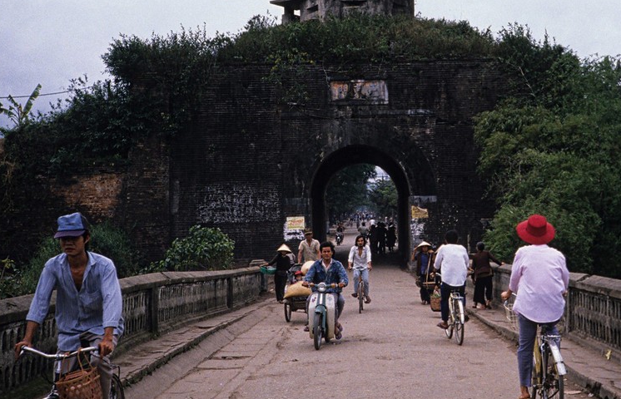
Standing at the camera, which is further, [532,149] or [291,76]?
[291,76]

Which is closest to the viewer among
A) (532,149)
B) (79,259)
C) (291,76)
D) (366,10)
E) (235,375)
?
(79,259)

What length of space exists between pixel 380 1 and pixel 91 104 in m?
13.0

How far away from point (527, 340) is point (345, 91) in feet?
63.0

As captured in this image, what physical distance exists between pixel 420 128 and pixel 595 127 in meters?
6.46

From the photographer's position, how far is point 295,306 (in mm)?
13937

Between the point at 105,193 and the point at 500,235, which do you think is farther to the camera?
the point at 105,193

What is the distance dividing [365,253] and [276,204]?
29.2 ft

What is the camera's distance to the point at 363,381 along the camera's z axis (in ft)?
26.6

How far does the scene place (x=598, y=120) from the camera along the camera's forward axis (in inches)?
788

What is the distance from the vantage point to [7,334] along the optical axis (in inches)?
254

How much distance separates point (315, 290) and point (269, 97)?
15062mm

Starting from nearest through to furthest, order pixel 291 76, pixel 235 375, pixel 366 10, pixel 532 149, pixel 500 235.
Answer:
pixel 235 375, pixel 500 235, pixel 532 149, pixel 291 76, pixel 366 10

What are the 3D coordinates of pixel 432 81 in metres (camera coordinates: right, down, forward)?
(4.03, -3.93, 25.03)

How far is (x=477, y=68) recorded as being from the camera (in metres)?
24.9

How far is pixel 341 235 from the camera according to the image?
5442cm

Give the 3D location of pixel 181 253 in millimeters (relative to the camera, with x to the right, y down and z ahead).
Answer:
(-3806, 1608, 22977)

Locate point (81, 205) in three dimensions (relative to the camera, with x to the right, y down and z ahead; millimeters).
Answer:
(-7321, 195, 25142)

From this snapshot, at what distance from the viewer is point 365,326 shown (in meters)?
13.3

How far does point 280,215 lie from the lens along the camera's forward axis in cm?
2494

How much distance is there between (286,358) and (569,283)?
4.08 metres

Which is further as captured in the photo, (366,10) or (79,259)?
(366,10)

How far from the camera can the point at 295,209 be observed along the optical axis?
81.8ft
